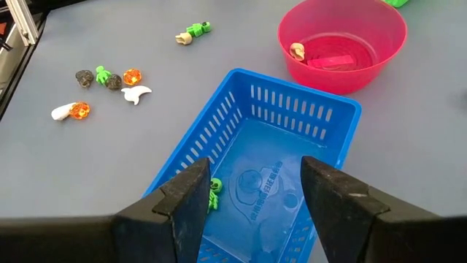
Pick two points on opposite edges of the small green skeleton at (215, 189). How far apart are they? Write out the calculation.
Real span ≈ 2.6 cm
Edges: (214, 209), (216, 178)
Span in the image = √((216 - 214)² + (209 - 178)²) = 31 px
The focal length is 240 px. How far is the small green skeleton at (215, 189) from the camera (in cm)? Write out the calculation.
Distance from the camera = focal length · real span / span in the image = 240 · 2.6 / 31 = 20.1 cm
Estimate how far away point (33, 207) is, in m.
0.247
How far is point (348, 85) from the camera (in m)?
0.227
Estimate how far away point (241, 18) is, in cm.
34.8
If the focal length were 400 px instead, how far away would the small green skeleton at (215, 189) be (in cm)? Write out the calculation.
Distance from the camera = focal length · real span / span in the image = 400 · 2.6 / 31 = 33.5 cm
